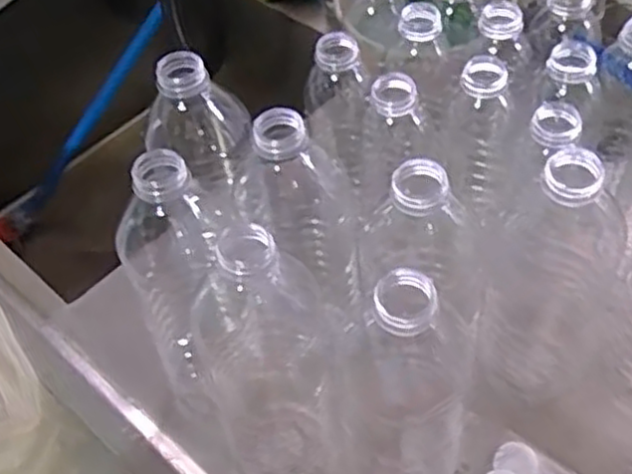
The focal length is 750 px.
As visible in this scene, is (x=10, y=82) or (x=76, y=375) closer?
(x=76, y=375)

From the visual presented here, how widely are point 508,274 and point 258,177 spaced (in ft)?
0.65

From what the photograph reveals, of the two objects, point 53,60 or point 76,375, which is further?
point 53,60

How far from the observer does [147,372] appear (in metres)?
0.67

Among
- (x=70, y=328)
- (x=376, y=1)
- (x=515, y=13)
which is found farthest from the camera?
(x=70, y=328)

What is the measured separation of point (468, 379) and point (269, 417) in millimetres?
161

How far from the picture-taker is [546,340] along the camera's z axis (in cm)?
57.6

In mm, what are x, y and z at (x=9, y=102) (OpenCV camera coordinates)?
(-485, -213, 1190)

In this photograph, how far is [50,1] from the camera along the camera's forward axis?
1.04 m

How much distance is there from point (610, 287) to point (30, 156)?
3.392 ft

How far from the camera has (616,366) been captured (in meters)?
0.58

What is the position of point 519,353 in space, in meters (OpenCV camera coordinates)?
(0.159, 0.091, 0.582)

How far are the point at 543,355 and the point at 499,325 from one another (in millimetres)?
46

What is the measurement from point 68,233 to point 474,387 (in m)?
0.85

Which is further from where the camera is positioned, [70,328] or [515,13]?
[70,328]

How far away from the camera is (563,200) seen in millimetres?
402

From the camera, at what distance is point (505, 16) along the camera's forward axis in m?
0.56

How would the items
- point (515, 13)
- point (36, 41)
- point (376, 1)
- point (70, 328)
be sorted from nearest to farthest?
1. point (515, 13)
2. point (376, 1)
3. point (70, 328)
4. point (36, 41)

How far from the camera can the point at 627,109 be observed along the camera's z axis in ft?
1.91

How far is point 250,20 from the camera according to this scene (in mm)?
900

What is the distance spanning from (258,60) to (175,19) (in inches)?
5.80

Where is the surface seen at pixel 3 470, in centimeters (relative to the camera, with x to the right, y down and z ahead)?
(-26.3, 19.6, 63.2)

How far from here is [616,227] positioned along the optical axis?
1.748 feet
